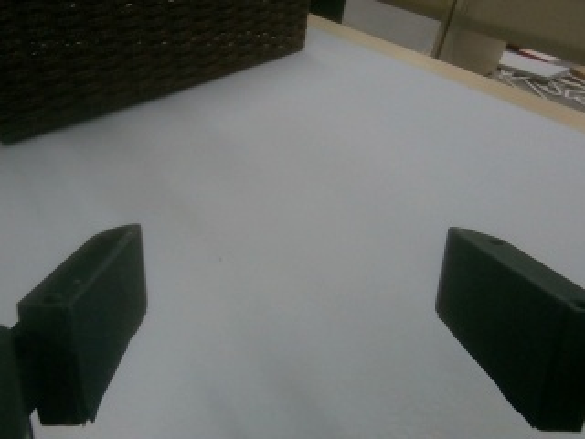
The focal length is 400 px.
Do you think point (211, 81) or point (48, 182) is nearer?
point (48, 182)

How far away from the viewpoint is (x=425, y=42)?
1996 millimetres

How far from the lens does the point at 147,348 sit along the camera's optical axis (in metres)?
0.204

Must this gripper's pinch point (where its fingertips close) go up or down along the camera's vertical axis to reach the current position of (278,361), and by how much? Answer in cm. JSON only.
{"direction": "down", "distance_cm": 6.7}

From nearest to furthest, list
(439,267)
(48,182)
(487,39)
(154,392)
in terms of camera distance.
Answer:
(154,392)
(439,267)
(48,182)
(487,39)

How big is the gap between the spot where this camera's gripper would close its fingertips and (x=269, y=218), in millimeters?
171

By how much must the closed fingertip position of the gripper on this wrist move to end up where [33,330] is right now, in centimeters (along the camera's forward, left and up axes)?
(-5.4, 3.9, -1.1)

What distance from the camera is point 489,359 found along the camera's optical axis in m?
0.087

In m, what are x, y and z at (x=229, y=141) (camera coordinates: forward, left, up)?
(0.350, 0.057, 0.069)

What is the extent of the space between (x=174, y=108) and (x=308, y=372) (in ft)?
0.954

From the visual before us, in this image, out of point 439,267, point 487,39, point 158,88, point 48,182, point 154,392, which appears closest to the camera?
point 154,392

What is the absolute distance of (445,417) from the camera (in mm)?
193

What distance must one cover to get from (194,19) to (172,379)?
34.0cm

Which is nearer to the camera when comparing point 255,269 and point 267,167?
point 255,269

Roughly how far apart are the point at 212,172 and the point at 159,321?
5.45 inches

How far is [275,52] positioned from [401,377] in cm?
39.6

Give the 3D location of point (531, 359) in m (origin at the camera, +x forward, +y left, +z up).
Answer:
(0.077, -0.044, -0.026)

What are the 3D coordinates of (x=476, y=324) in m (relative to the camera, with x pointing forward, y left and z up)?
(0.090, -0.040, -0.023)

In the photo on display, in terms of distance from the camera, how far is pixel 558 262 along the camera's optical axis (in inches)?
10.77

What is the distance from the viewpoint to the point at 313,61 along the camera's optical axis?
48.8 centimetres

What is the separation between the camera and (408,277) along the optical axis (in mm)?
254

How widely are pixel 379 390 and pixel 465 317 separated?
0.123 meters

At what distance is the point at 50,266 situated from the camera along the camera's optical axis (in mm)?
237

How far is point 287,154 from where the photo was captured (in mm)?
342

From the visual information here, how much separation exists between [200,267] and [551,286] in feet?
0.659

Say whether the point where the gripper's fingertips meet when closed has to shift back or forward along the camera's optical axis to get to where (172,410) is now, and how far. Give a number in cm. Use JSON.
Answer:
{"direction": "forward", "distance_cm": 7.0}

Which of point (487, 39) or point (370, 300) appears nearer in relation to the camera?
point (370, 300)
